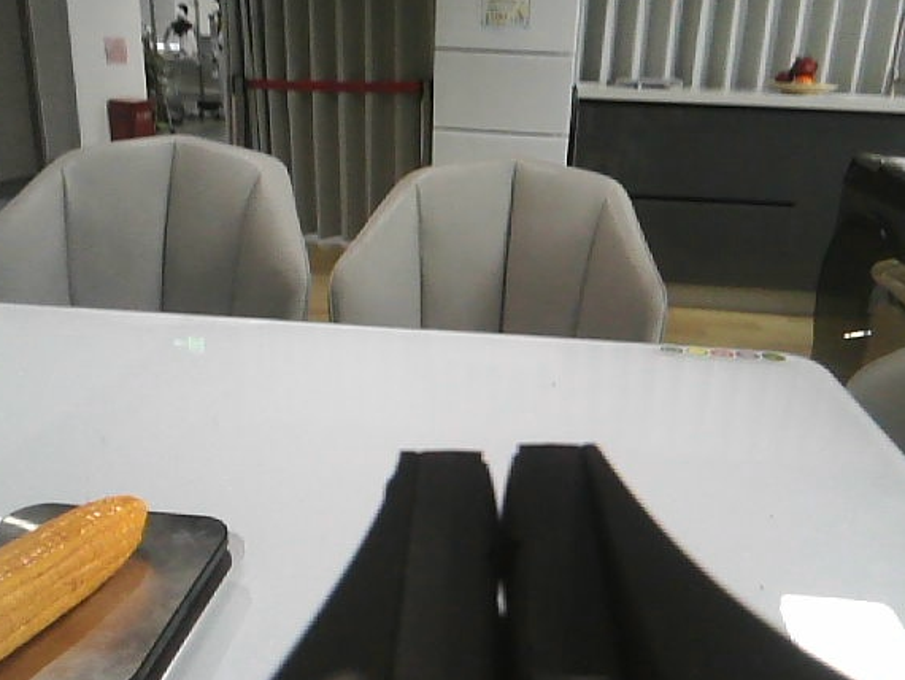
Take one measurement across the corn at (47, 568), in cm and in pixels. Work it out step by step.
Real size ≈ 4.2 cm
Opposite edges: (24, 536), (74, 606)
Size in the image = √((74 - 24)² + (606 - 536)²) = 86 px
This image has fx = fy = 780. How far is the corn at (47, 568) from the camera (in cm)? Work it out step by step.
Distance = focal length · real size / size in the image = 780 · 4.2 / 86 = 38.1 cm
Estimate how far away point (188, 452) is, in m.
0.625
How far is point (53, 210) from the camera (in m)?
1.164
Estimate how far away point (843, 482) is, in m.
0.622
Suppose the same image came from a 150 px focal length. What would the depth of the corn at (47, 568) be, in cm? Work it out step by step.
Distance = focal length · real size / size in the image = 150 · 4.2 / 86 = 7.3 cm
